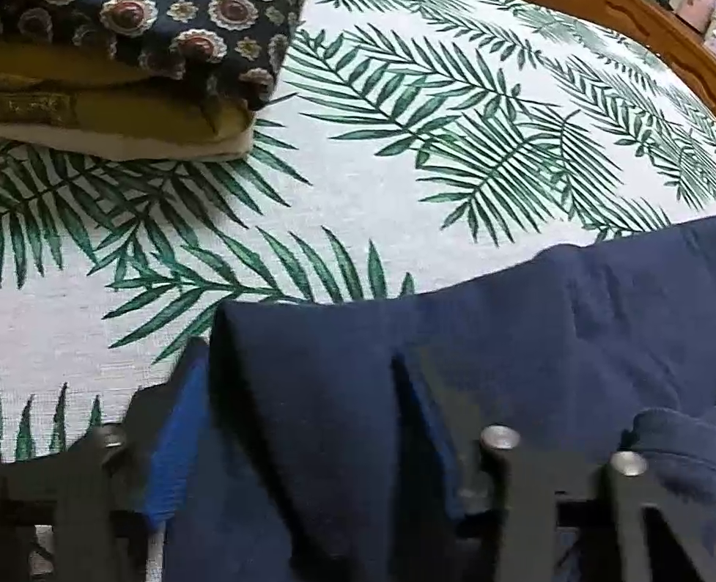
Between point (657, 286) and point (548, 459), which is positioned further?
point (657, 286)

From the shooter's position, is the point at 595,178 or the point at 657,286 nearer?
the point at 657,286

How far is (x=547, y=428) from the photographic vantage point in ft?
0.42

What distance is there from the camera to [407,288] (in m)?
0.15

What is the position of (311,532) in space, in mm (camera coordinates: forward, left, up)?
(96, 9, -58)

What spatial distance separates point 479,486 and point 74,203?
0.15 metres

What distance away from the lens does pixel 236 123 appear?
0.15 meters

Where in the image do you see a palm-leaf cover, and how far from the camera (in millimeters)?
(426, 130), 203 millimeters

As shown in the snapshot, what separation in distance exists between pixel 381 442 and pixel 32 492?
0.08 metres

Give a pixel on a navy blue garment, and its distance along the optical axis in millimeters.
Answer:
(536, 335), 144 millimeters

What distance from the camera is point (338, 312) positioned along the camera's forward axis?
0.12 metres

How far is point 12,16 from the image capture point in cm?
8.9

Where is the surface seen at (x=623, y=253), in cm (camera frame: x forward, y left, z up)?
(18.2, -12.3, 1.3)

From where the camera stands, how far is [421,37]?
10.30 inches

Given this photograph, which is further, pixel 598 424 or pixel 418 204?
pixel 418 204

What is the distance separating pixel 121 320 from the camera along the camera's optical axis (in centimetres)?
12.1

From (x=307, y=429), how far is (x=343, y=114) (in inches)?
5.69

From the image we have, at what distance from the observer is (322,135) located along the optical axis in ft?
0.60

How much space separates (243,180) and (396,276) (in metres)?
0.07
